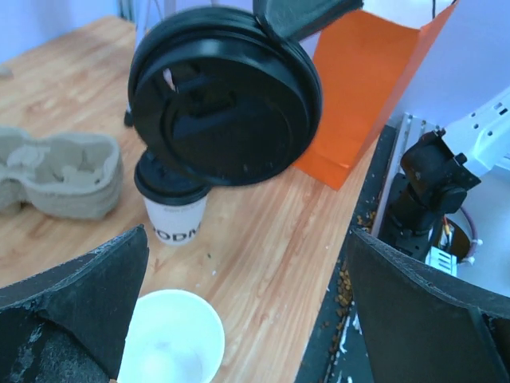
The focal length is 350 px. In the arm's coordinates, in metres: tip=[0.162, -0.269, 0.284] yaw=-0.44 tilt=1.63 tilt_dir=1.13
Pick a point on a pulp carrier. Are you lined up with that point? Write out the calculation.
Pulp carrier: at (17, 171)
Where the gripper would land if lowered vertically: (220, 357)
Error right in the picture ≈ -0.242 m
Error up in the picture ≈ 0.195 m
Picture right, in the arm's axes = (cos(yaw), sin(yaw)) = (cos(-0.44), sin(-0.44)) = (0.905, -0.426)
Picture up, in the arm's axes = (-sin(yaw), cos(yaw)) = (0.426, 0.905)
Move = error right × picture right + error up × picture up = -0.242 × (0.905, -0.426) + 0.195 × (0.426, 0.905) = (-0.136, 0.280) m
Goal = tip + move = (0.162, -0.269) + (-0.136, 0.280) = (0.026, 0.011) m
Distance to move = √((-0.136)² + 0.280²) = 0.311 m
Lined up (within 0.02 m)? 0.311 ≥ 0.02, so no
